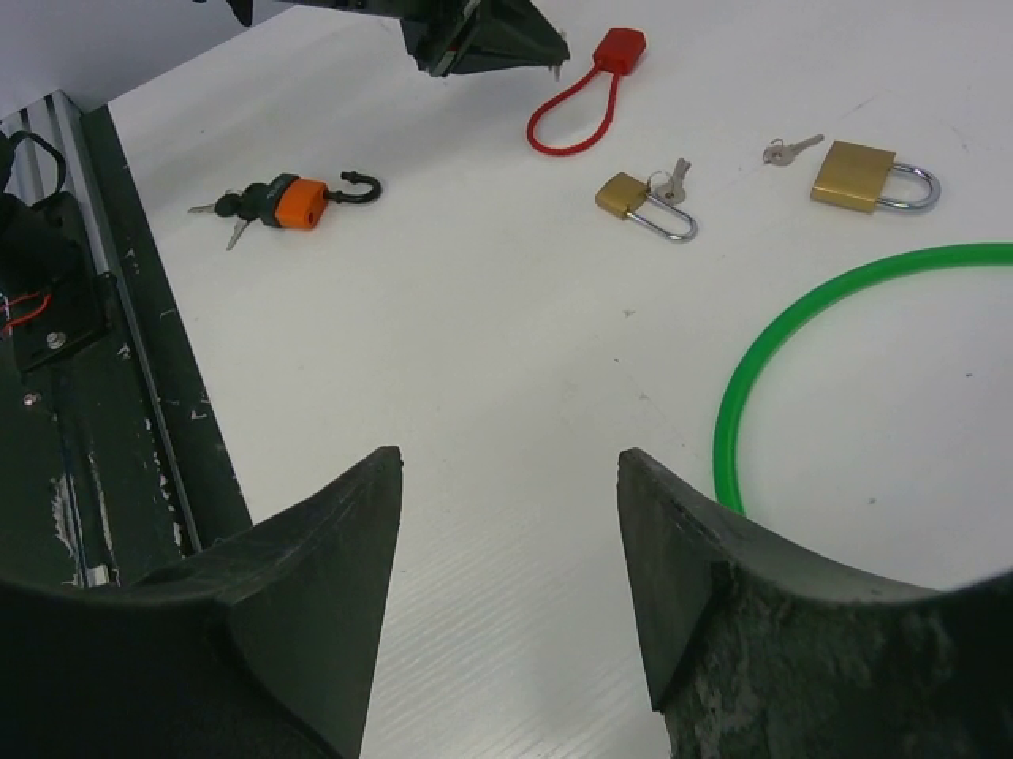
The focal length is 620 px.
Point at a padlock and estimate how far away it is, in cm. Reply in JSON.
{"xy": [857, 169], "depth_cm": 39.7}
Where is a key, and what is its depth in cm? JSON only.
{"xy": [779, 154], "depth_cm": 43.4}
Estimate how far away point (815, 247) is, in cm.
39.1
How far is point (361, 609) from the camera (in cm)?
11.1
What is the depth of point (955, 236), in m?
0.377
